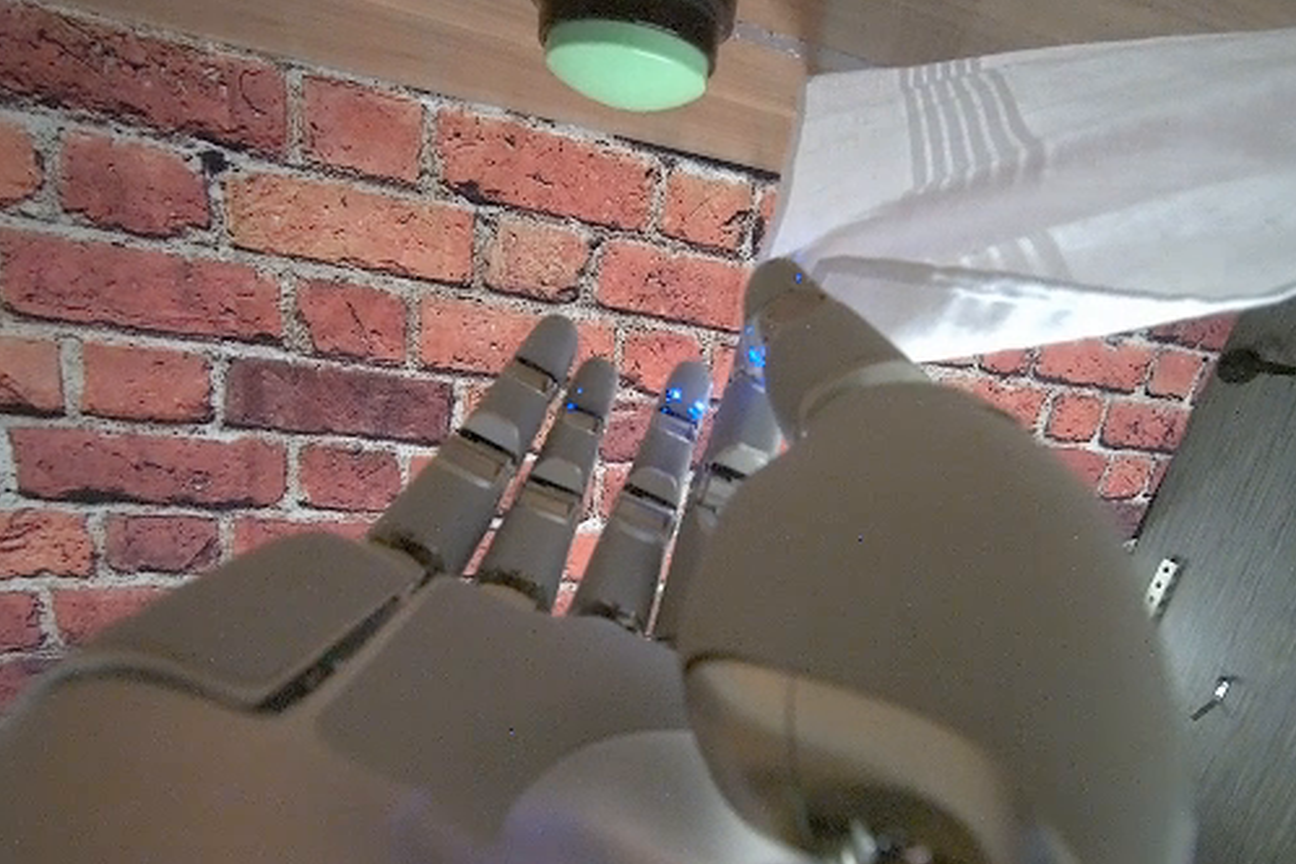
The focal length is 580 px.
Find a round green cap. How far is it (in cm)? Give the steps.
Position in the image: (628, 48)
Edges: (551, 59), (709, 73)
Size in the image = √((709 - 551)² + (73 - 59)²) = 159 px
Real size ≈ 6.6 cm
Depth = focal length × real size / size in the image = 580 × 6.6 / 159 = 24.1 cm
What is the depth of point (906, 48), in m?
0.260
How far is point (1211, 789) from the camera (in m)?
1.519
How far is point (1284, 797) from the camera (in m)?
1.382
